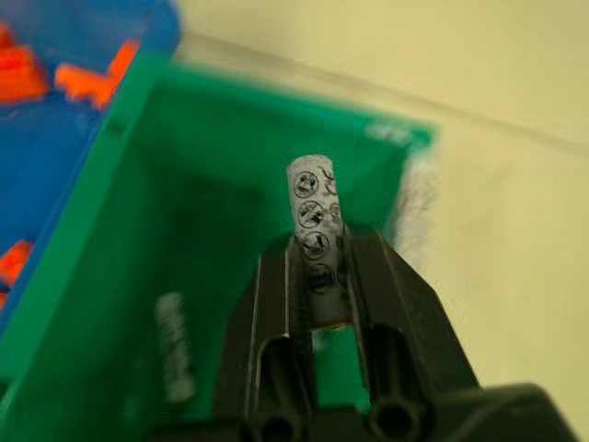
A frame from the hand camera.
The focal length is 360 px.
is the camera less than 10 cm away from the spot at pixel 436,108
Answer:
no
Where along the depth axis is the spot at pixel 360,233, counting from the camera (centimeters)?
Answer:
It's roughly 8.9 cm from the lens.
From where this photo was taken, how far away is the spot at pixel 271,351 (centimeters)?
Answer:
It's about 6.3 cm away.
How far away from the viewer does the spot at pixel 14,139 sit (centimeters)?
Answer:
Depth: 19.1 cm.
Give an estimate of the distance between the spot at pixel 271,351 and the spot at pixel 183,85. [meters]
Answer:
~0.108 m
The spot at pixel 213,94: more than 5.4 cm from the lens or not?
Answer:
yes
